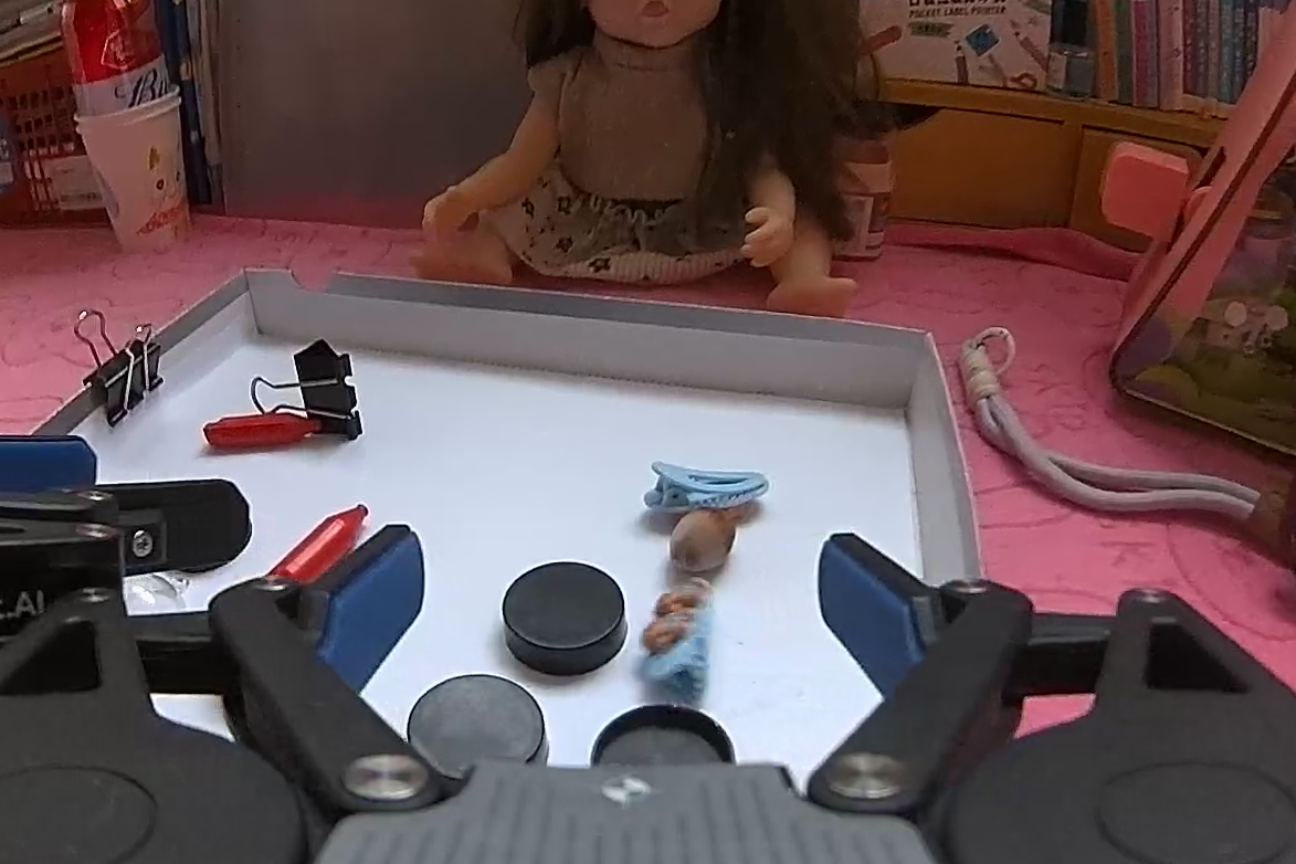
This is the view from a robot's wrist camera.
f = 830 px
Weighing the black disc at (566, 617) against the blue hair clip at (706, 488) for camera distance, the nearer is the black disc.
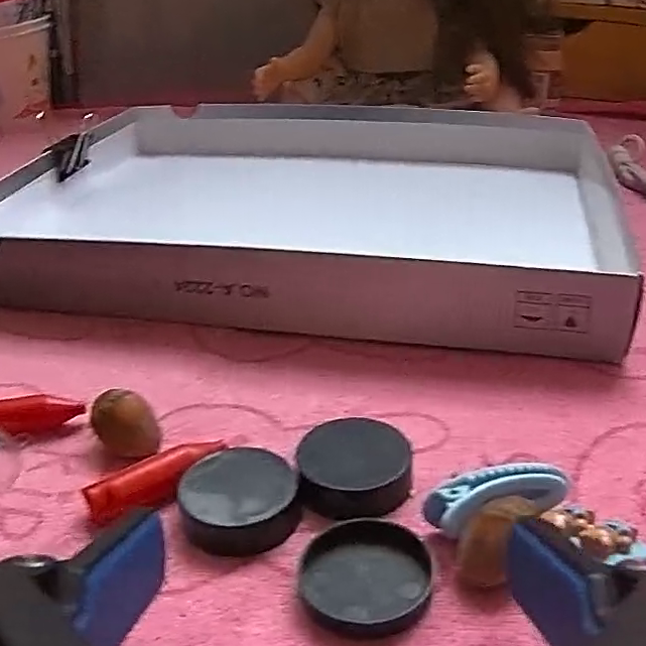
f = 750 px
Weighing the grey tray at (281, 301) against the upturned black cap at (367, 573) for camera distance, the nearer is the upturned black cap.
